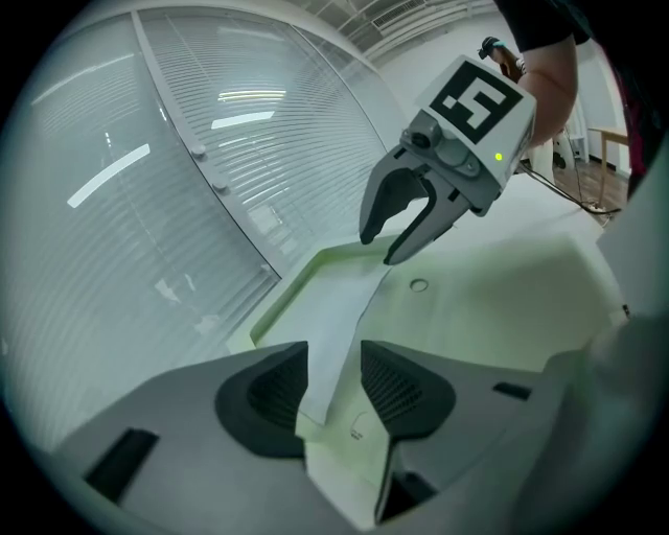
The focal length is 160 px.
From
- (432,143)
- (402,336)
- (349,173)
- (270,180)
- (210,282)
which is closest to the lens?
(432,143)

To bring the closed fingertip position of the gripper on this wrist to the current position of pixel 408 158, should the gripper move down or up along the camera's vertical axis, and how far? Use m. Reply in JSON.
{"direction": "up", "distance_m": 0.156}

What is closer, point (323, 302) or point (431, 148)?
point (431, 148)

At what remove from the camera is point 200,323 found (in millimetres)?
229

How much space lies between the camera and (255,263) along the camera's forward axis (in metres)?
0.318

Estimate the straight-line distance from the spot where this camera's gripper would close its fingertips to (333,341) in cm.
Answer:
10.0

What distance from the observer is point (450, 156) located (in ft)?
0.313

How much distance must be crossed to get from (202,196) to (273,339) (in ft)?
1.012

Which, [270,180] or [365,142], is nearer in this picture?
[270,180]

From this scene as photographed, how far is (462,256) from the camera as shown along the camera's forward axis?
210 mm

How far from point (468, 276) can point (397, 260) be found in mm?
125

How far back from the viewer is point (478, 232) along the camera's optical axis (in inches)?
9.11

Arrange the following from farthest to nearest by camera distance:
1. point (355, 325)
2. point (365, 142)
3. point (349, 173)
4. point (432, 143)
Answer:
point (365, 142), point (349, 173), point (355, 325), point (432, 143)

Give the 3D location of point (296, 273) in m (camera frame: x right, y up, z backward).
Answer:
(-0.080, -0.016, -0.298)

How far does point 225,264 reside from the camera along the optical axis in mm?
275

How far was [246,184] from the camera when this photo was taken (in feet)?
1.003

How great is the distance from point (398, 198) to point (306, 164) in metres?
0.378

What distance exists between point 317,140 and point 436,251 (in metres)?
0.519

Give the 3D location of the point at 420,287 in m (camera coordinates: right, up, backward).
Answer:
(0.117, -0.032, -0.206)

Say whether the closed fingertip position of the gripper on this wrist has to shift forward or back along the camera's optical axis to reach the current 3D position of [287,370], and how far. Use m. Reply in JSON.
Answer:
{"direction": "back", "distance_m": 0.040}

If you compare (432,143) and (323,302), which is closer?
(432,143)

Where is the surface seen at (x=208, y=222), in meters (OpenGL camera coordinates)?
(-0.256, 0.085, -0.255)

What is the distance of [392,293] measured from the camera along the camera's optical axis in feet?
0.725

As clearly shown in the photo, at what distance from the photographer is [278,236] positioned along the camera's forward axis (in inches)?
14.10

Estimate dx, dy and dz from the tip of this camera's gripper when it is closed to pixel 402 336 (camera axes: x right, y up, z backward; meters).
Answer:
(0.069, -0.031, -0.058)

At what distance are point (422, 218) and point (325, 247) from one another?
0.223 m

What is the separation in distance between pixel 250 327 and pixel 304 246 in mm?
241
